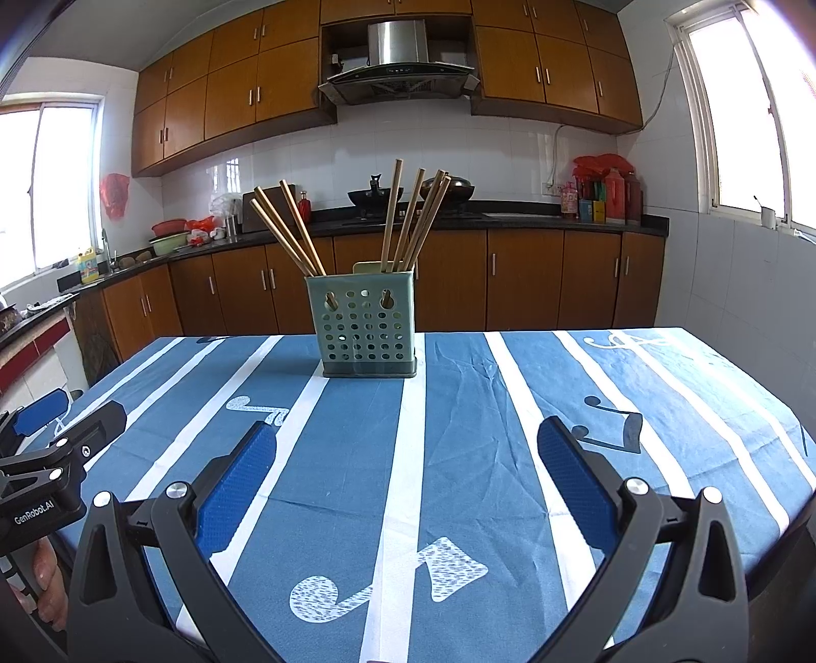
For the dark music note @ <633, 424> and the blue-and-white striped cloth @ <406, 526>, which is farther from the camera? the dark music note
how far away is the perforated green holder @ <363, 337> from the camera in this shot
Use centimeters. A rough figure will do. approximately 41 cm
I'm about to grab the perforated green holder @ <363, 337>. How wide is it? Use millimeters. approximately 130 mm
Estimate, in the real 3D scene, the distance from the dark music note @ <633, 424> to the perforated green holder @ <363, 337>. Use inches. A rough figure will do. approximately 14 in
